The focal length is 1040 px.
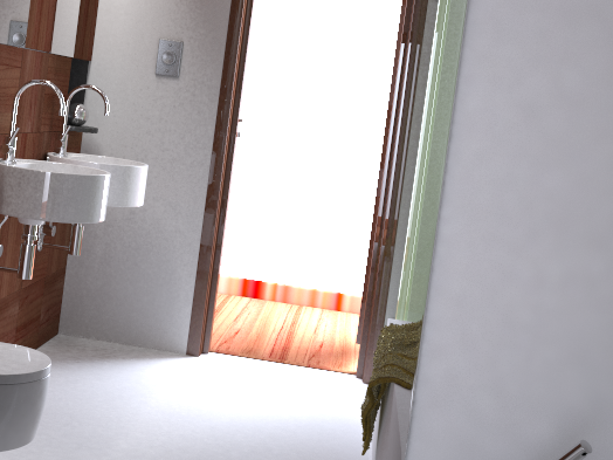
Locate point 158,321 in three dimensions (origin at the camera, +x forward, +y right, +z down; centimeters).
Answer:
(219, -31, 19)

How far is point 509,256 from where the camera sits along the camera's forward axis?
2151 mm

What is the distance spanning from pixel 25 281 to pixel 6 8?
0.58m

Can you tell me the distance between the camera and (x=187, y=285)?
218cm

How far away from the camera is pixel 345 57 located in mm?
2106

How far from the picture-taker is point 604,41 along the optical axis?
2094 mm

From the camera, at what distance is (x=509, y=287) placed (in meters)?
2.16

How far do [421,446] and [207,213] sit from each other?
65 centimetres

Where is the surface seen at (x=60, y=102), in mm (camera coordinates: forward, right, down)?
(2151, -520, -268)

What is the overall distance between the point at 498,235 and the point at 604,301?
0.25 metres

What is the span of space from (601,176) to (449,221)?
1.03 ft

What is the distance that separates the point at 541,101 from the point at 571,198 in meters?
0.21

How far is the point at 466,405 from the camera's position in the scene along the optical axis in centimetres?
219

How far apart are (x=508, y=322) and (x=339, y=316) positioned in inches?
13.5

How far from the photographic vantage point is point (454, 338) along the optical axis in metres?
2.18

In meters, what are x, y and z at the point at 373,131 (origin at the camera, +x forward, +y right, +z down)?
(2.12, 0.14, -0.20)

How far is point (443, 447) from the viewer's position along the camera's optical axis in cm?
220

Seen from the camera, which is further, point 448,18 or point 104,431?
point 104,431

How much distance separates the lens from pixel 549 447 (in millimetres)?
2190
